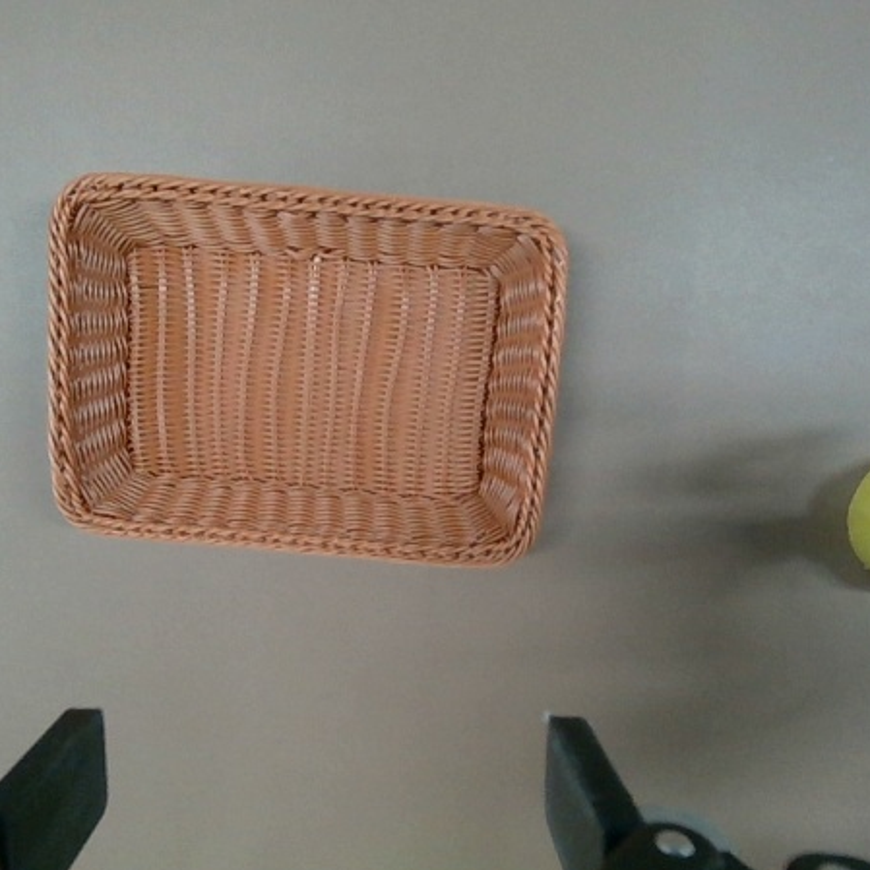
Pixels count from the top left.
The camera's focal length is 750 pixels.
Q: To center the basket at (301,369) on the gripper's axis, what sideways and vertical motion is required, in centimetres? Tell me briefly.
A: 4.5 cm left and 10.5 cm up, roughly.
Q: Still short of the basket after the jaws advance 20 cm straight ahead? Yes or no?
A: Yes
